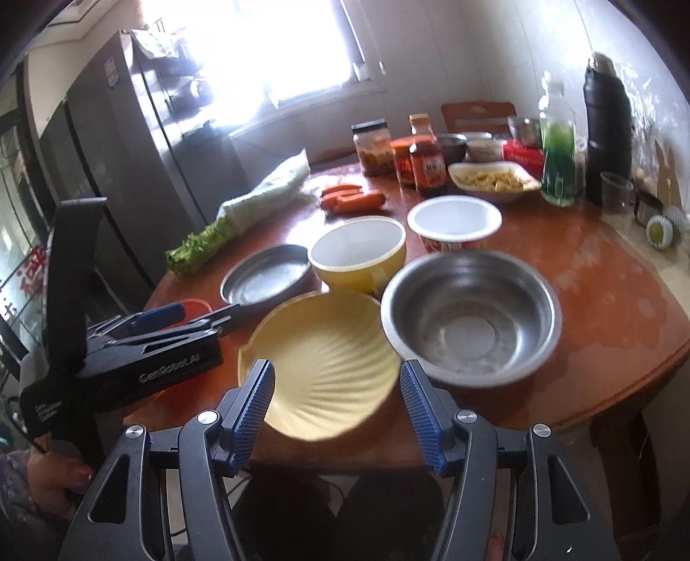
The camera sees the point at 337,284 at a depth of 0.272 m.
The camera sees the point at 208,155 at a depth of 1.027 m.
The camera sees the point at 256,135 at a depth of 1.262 m.
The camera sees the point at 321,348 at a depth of 0.242 m.
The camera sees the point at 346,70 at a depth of 1.093 m.
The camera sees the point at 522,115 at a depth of 0.843 m.
